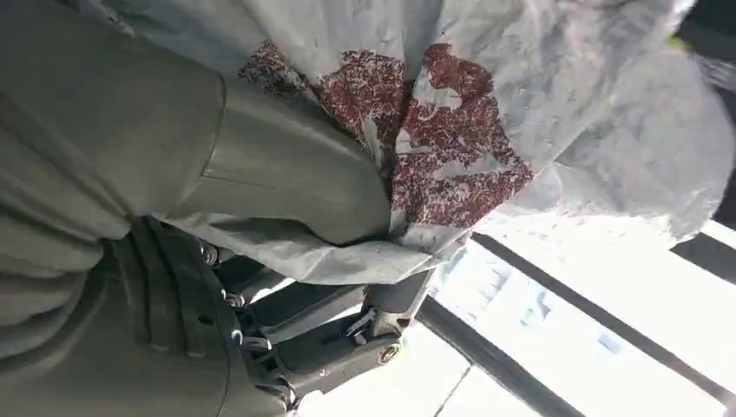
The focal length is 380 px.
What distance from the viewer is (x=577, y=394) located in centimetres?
232.5

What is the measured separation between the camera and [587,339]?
2355 millimetres

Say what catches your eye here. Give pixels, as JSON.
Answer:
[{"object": "parcel", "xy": [555, 113]}]

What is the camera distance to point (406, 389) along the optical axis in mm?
2705

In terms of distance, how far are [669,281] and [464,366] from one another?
1.36 m

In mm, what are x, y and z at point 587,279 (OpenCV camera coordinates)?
(1407, 442, 2406)

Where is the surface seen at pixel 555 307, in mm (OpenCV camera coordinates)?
(1222, 632, 2454)

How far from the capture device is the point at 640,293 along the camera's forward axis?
7.507 ft

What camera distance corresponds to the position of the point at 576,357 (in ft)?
7.75

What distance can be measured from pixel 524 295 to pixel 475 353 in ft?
1.70

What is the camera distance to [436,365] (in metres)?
2.67

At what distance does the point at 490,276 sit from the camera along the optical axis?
2.64m

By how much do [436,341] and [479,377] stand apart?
0.36 metres

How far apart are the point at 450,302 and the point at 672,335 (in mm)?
1311

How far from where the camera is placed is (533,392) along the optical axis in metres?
2.41
